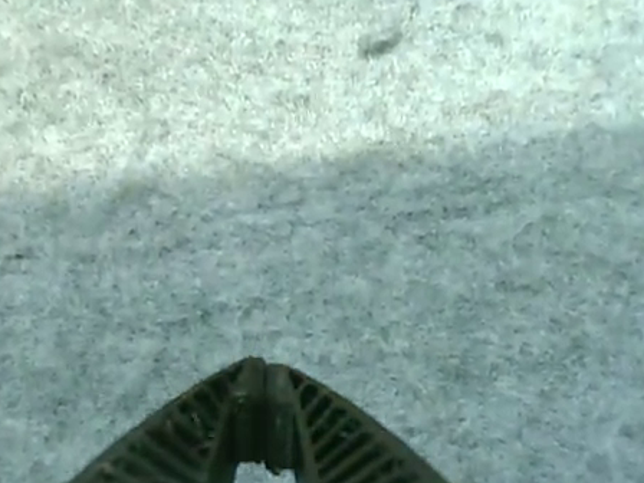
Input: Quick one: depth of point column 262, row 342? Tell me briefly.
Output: Measured from the camera, point column 262, row 342 is 168 mm away.
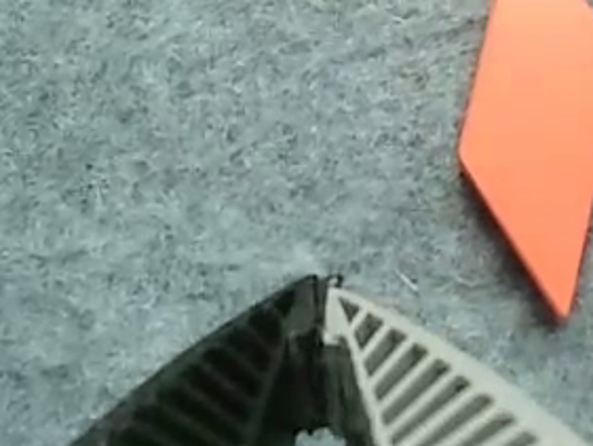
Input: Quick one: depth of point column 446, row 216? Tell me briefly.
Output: Measured from the camera, point column 446, row 216 is 177 mm away.
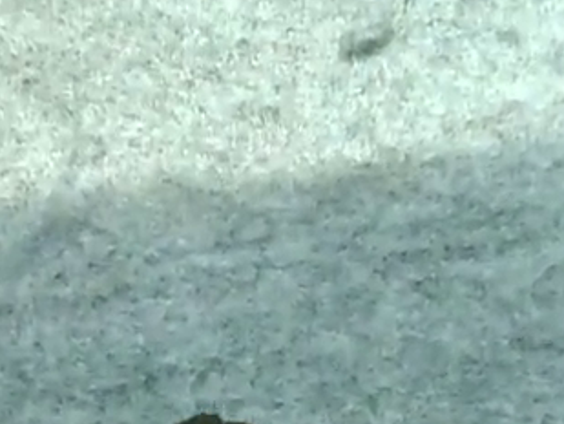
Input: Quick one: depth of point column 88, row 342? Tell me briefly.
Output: Measured from the camera, point column 88, row 342 is 175 mm away.
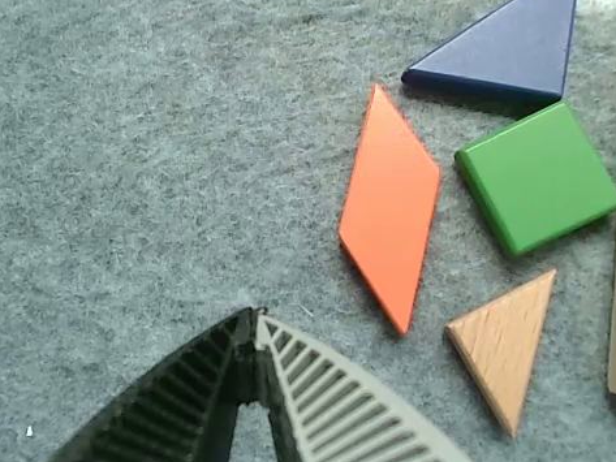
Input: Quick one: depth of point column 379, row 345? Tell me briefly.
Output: Measured from the camera, point column 379, row 345 is 175 mm away.
